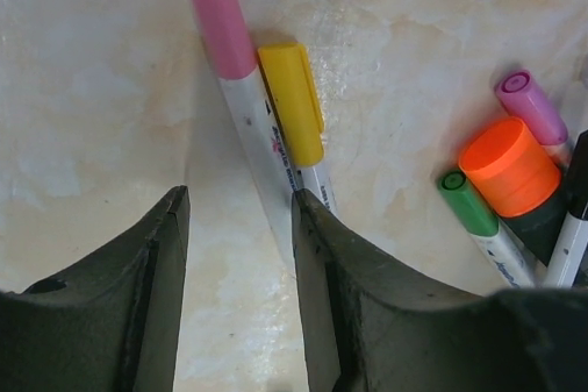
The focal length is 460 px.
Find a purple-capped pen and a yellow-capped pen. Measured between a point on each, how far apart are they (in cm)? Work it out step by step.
Purple-capped pen: pixel (528, 99), depth ≈ 15.2 cm
Yellow-capped pen: pixel (292, 101), depth ≈ 13.9 cm
Difference in the image plane ≈ 8.2 cm
Depth difference = 15.2 - 13.9 = 1.3 cm
Total distance = √(difference in the image plane² + depth difference²) = √(8.2² + 1.3²) = 8.3 cm
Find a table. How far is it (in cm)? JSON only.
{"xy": [36, 95], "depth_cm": 13.6}
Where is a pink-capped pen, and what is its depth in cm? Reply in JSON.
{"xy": [224, 26], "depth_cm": 12.7}
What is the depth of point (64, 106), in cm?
13.8
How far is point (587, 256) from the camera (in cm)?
18.9
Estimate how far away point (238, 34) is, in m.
0.129
